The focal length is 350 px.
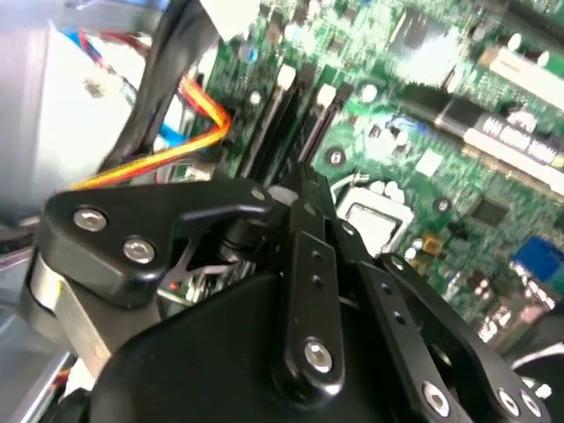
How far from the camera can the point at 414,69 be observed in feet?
0.587

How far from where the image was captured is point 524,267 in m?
0.229

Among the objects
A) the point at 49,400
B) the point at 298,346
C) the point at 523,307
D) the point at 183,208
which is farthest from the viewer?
the point at 523,307

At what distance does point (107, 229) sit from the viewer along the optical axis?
74 mm

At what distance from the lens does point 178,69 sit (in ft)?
0.392

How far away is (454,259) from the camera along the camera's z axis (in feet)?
0.768

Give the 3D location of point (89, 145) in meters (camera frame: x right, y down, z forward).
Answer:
(-0.118, -0.039, 0.214)

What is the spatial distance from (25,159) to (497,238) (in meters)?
0.307

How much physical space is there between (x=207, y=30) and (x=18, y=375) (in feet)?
0.558

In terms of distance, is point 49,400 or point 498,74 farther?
point 49,400

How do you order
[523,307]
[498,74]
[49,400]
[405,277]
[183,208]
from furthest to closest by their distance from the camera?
[523,307] > [49,400] > [498,74] > [405,277] > [183,208]

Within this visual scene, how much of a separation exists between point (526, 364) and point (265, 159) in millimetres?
187

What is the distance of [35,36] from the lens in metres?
0.186

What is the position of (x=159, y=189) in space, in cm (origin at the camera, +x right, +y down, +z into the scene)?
(-3.3, -0.5, 9.5)

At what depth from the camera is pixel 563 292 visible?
8.21 inches

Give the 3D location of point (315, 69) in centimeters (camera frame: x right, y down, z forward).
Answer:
(1.8, -7.1, 17.8)

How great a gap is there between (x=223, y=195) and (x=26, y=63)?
0.170m

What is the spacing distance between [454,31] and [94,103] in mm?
200

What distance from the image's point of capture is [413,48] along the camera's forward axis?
0.572 feet

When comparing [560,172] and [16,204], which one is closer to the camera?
[560,172]

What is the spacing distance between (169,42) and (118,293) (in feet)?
0.287

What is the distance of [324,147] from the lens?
0.198 meters

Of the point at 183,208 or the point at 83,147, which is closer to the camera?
the point at 183,208
